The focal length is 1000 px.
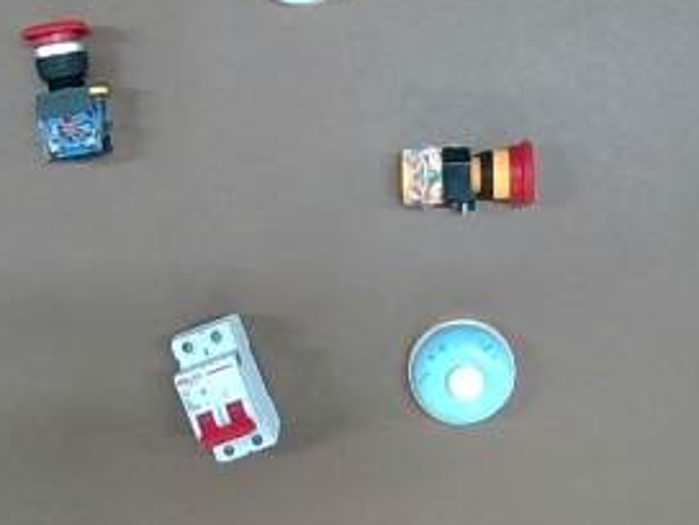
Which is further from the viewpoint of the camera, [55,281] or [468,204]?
[55,281]

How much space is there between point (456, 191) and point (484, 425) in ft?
0.48

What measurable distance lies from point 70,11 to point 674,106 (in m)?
0.36

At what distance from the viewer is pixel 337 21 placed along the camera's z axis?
591 mm

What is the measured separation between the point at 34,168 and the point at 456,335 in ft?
0.89

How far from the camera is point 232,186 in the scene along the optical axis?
60.3 centimetres

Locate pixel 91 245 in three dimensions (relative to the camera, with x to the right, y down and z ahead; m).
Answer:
(-0.156, -0.010, 0.610)

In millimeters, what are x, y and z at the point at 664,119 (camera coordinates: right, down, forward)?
(189, -86, 588)

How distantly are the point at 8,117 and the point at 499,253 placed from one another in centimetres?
30.7

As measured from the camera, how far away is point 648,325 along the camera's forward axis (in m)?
0.60

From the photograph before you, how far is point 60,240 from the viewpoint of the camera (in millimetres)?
610

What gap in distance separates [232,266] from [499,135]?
0.18 metres

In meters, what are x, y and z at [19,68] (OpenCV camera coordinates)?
(-0.197, -0.116, 0.601)

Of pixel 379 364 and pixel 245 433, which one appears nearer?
pixel 245 433

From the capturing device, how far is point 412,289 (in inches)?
23.80

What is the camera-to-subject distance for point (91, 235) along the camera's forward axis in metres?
0.61

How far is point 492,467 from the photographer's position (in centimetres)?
61.3

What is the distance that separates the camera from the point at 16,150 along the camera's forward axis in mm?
606

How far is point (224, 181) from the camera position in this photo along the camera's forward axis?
60.3 cm

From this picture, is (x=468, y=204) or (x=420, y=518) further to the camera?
(x=420, y=518)

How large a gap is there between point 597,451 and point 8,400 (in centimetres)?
36.5
